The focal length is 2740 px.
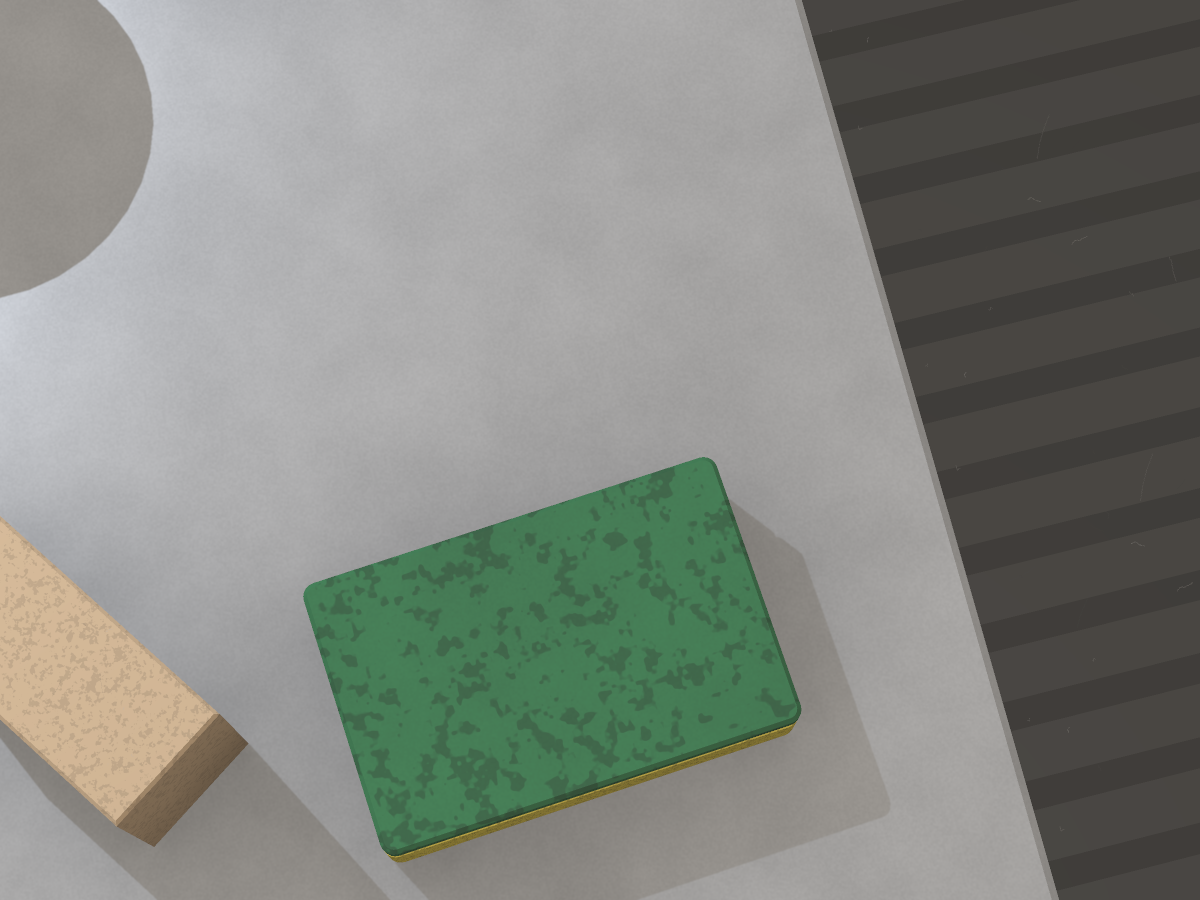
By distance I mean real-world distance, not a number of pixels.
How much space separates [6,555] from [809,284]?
199mm

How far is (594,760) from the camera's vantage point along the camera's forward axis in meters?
0.60

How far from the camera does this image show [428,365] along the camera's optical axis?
0.65 m

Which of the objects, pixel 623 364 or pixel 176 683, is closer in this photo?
pixel 176 683

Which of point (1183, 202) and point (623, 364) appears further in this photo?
point (1183, 202)

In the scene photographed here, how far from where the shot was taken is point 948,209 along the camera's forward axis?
5.046 feet

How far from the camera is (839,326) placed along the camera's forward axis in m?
0.65

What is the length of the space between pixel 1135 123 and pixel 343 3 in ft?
3.15

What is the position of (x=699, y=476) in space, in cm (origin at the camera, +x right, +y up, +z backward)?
(2.2, -0.6, -61.5)

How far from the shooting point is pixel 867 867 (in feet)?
2.04

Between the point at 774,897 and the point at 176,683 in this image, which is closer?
the point at 176,683

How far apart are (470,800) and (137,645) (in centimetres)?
8.1

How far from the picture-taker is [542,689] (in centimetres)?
60.4

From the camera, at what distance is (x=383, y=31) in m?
0.67

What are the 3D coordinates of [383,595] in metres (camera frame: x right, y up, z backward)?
(-0.048, -0.032, -0.609)

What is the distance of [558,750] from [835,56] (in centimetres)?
101.0

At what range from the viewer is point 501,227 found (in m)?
0.65
